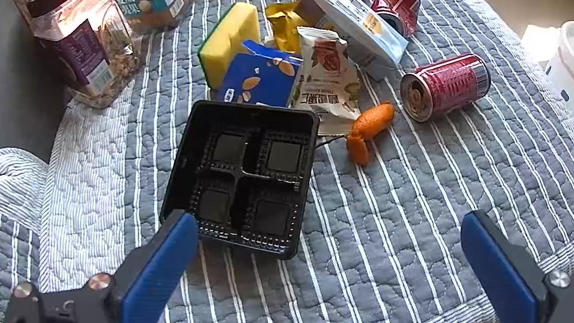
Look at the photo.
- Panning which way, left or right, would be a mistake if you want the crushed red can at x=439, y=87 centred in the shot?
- left
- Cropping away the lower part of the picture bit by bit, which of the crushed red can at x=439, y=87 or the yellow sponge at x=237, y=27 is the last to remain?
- the yellow sponge
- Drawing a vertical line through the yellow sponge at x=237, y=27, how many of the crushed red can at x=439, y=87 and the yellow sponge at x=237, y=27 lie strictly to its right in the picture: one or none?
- one
